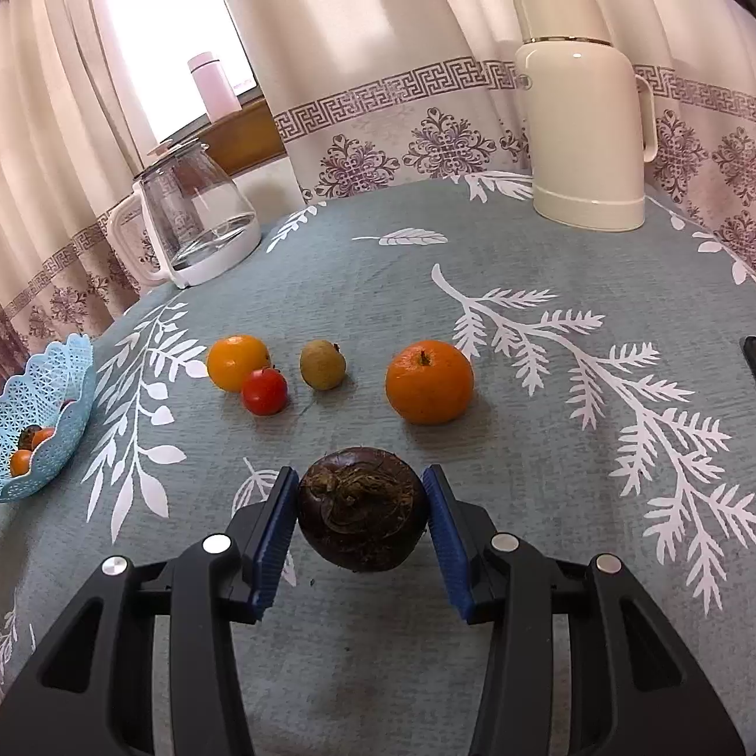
To grasp the red fruit at (266, 390), the gripper must open about 2.8 centimeters.
In this image, the depth of the red fruit at (266, 390) is roughly 19.5 centimeters.
From the lens, the smaller orange at (235, 360) is about 21.2 centimeters away.
